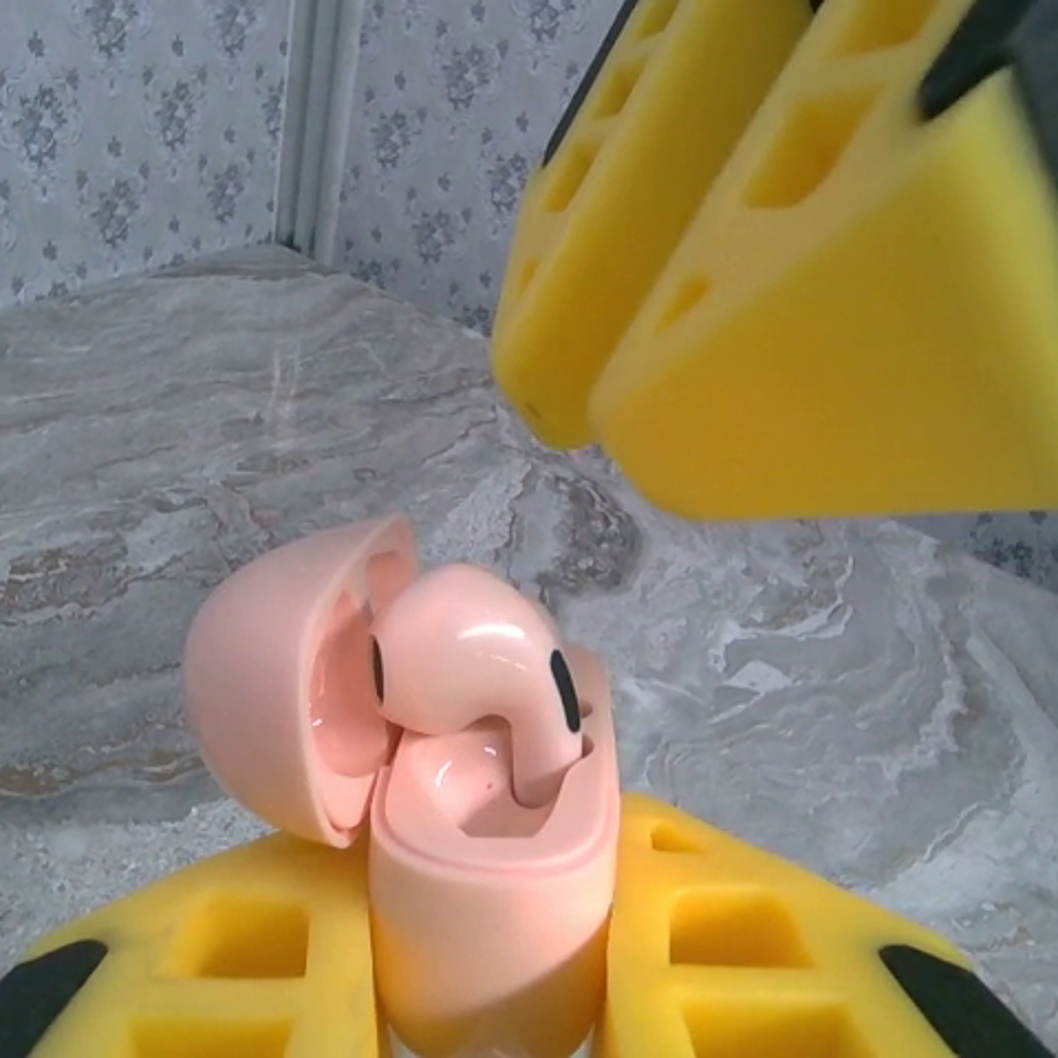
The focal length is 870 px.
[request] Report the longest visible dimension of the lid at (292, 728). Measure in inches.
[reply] 0.9
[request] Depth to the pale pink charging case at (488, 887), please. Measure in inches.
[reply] 2.4
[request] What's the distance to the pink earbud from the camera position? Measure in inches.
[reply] 2.8
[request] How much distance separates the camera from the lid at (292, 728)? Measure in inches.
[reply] 2.4
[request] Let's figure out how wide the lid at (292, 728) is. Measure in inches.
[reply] 0.6
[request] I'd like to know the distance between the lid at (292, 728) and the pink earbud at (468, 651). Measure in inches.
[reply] 0.6
